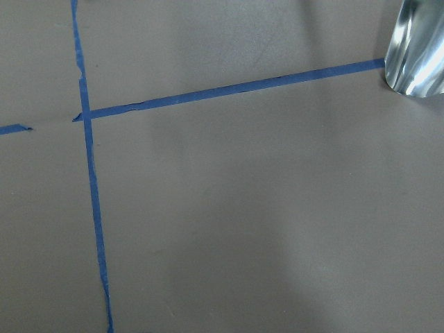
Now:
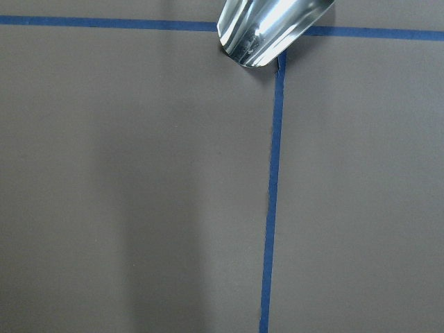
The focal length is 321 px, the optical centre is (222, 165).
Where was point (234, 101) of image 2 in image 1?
[410, 136]
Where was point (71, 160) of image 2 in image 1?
[243, 230]
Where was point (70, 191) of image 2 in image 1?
[246, 262]
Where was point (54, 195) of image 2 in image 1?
[230, 270]
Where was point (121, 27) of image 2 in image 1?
[272, 86]
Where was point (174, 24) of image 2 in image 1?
[327, 72]
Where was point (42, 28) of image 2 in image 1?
[192, 103]
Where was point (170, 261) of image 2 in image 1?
[371, 323]
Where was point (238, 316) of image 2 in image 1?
out of view
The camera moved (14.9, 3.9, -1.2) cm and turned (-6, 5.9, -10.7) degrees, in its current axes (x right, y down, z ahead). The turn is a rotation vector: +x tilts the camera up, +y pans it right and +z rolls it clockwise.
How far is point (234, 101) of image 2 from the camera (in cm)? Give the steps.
Match in image 1: (410, 136)
Lens distortion: small
Without the rotation = (410, 136) rotated by (6, -5.9, 10.7) degrees = (375, 135)
Disparity in x = 375 - 234 = 141 px
Pixels from centre = 375 - 222 = 153 px
Depth = (focal length * move right - pixels from centre * move ahead) / disparity = (321 * 14.9 - 153 * (-1.2)) / 141 = (4782.9 - (-183.6)) / 141 = 4966.5 / 141 = 35.2 cm
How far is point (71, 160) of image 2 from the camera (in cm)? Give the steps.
Match in image 1: (243, 230)
Lens distortion: small
Without the rotation = (243, 230) rotated by (6, -5.9, 10.7) degrees = (201, 195)
Disparity in x = 201 - 71 = 130 px
Pixels from centre = 201 - 222 = -21 px
Depth = (focal length * move right - pixels from centre * move ahead) / disparity = (321 * 14.9 - (-21) * (-1.2)) / 130 = (4782.9 - 25.2) / 130 = 4757.7 / 130 = 36.6 cm
